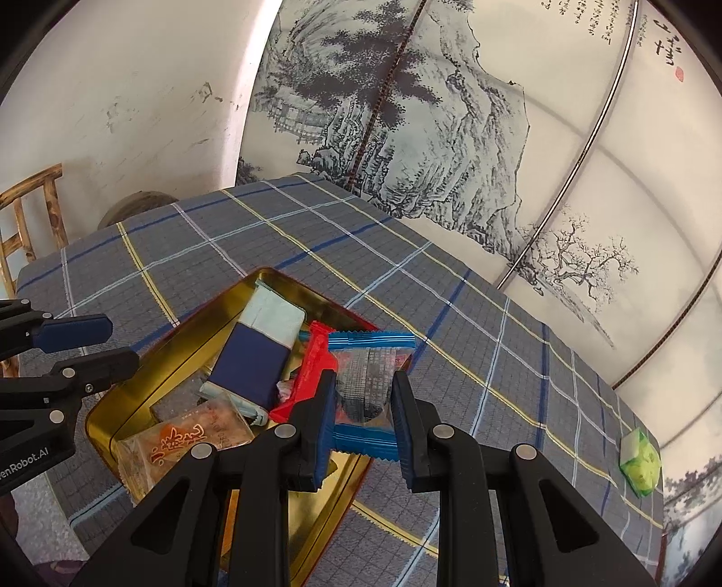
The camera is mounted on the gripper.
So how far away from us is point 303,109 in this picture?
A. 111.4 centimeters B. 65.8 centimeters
B. 65.8 centimeters
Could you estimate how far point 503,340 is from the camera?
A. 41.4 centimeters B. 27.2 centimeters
A. 41.4 centimeters
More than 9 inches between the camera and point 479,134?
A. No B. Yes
B. Yes
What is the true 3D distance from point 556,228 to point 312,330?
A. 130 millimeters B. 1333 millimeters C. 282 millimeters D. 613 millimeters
D. 613 millimeters
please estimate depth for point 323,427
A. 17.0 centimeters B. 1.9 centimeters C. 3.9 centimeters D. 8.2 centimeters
D. 8.2 centimeters
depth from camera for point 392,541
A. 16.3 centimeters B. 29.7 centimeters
A. 16.3 centimeters
